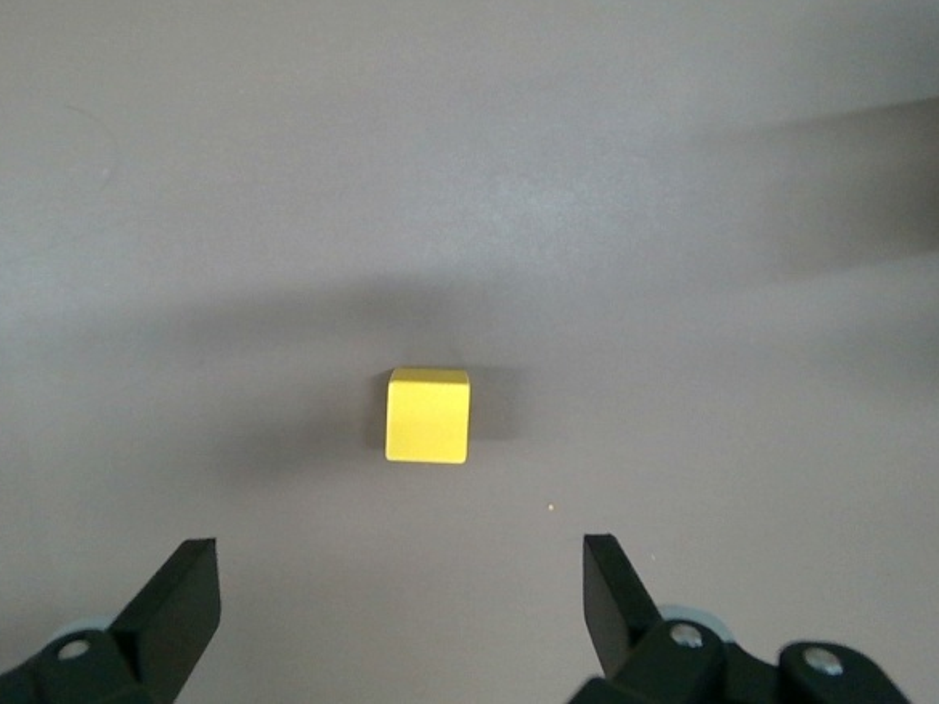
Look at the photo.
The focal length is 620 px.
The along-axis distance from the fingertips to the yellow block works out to 212 millimeters.
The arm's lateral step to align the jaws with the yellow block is 5 millimeters right.
